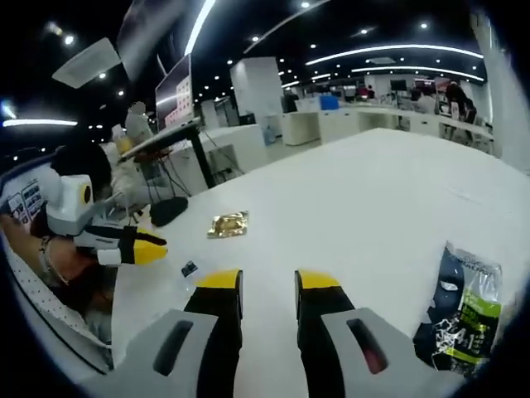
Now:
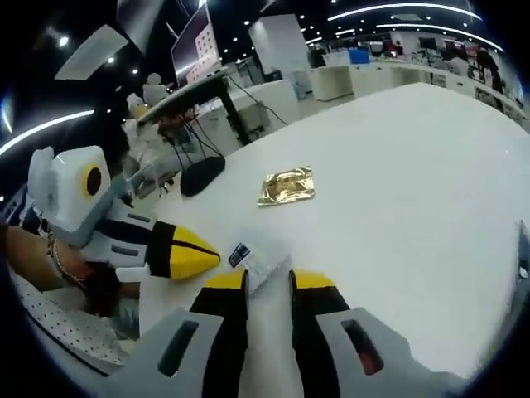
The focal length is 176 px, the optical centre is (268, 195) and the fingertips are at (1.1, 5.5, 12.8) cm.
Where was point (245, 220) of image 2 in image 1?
[196, 248]
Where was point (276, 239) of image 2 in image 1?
[216, 262]
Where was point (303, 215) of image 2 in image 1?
[236, 245]
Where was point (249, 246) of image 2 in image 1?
[197, 265]
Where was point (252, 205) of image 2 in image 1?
[202, 236]
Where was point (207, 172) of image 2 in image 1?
[173, 209]
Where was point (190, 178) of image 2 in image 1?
[158, 212]
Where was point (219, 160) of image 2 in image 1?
[183, 200]
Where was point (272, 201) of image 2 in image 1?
[216, 234]
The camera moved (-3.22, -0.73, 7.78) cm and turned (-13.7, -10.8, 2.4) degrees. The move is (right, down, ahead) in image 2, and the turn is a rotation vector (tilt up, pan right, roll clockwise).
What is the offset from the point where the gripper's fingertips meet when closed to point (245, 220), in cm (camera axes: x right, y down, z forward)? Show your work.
Same point in image 1: (196, 248)
Lens distortion: too large to triangulate
Estimated depth: about 19.2 cm
Right of the camera = (x - centre x) * depth / focal length = (245 - 268) * 19.2 / 176 = -2.5 cm
Down from the camera = (y - centre y) * depth / focal length = (220 - 195) * 19.2 / 176 = 2.7 cm
From the fingertips = (right, down, depth) - fingertips = (-2.5, 2.7, 19.2) - (1.1, 5.5, 12.8) = (-3.6, -2.8, 6.4) cm
If I closed now, would that point be between the fingertips? no
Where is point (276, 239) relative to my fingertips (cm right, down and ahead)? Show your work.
Same point in image 1: (216, 262)
Lens distortion: too large to triangulate
Estimated depth: about 16.0 cm
Right of the camera = (x - centre x) * depth / focal length = (276 - 268) * 16.0 / 176 = 0.7 cm
Down from the camera = (y - centre y) * depth / focal length = (239 - 195) * 16.0 / 176 = 4.0 cm
From the fingertips = (right, down, depth) - fingertips = (0.7, 4.0, 16.0) - (1.1, 5.5, 12.8) = (-0.4, -1.5, 3.2) cm
If I closed now, would that point be between the fingertips? no
